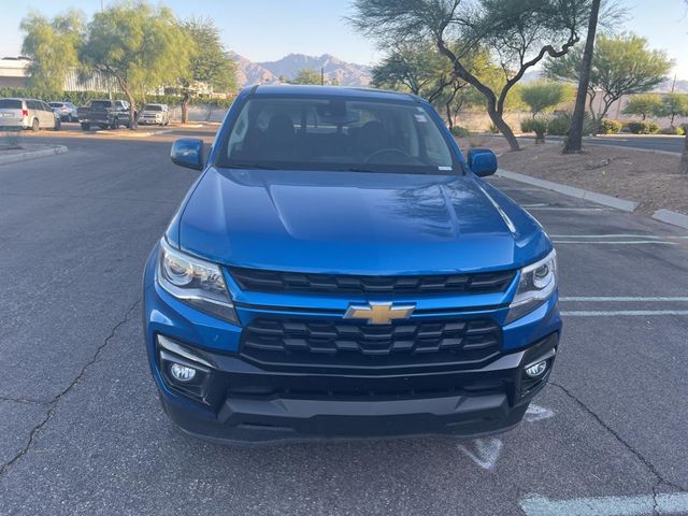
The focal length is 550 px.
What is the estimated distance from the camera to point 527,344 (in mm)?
2465

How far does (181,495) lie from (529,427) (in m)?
1.94

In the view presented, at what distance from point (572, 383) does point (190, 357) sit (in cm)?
265

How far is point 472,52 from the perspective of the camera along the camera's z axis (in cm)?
2350

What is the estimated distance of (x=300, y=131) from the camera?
12.7 feet

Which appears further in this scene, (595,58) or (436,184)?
(595,58)

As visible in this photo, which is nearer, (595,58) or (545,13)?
(545,13)

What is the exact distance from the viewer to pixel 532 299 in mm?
2510

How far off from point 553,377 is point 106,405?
288cm

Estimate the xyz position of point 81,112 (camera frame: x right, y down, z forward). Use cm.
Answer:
(-1551, -859, 3262)

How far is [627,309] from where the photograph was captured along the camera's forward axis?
5234 mm

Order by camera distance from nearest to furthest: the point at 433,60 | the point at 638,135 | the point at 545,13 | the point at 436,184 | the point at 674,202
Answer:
the point at 436,184 → the point at 674,202 → the point at 545,13 → the point at 433,60 → the point at 638,135

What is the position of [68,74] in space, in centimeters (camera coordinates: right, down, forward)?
(-1661, -1104, 3331)

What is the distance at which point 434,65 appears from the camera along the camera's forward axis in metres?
35.6

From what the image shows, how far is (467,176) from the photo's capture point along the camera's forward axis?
3619 mm

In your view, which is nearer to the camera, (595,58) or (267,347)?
(267,347)

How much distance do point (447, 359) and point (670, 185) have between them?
11.6 meters

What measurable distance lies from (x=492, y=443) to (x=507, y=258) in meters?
1.19

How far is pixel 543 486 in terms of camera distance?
107 inches

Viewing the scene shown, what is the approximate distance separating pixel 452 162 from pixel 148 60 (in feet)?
102

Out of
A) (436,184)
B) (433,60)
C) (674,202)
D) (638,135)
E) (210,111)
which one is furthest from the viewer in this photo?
(210,111)

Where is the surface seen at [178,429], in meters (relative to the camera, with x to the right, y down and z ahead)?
(-0.75, 0.78, 2.53)

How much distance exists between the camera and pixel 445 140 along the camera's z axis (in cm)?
404
